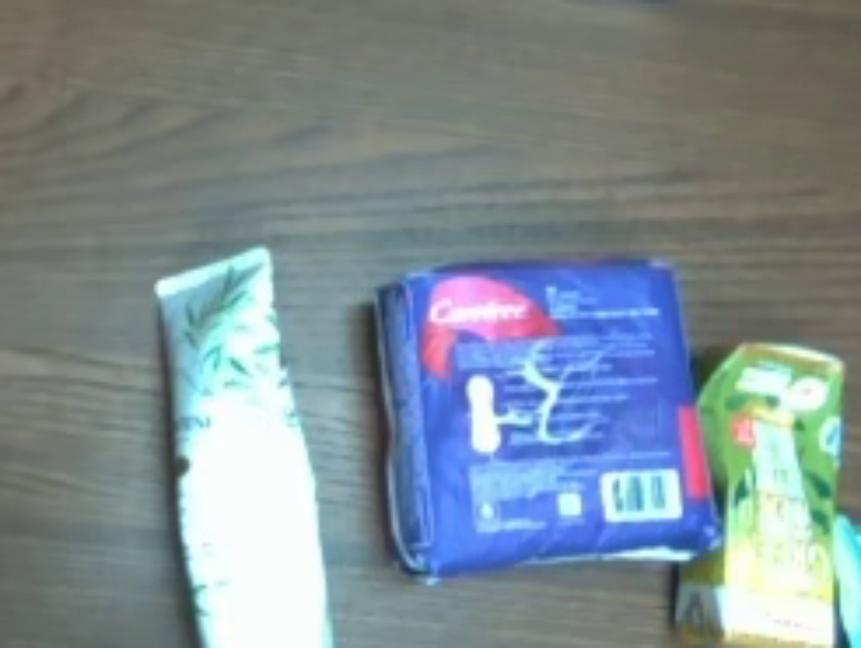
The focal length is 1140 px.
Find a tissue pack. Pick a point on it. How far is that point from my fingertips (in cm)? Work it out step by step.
Where the fingertips would meet: pixel (287, 643), depth: about 9.5 cm
Tissue pack: pixel (551, 467), depth: about 45.7 cm
Forward = object depth - fingertip depth = 45.7 - 9.5 = 36.2 cm
Right of the fingertips: about 10.2 cm
Down from the fingertips: about 5.7 cm
Total distance = sqrt(forward^2 + right^2 + down^2) = sqrt(36.2^2 + 10.2^2 + 5.7^2) = 38.0 cm
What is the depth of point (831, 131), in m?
0.58
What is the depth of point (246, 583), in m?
0.44
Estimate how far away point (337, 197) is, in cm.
53.4
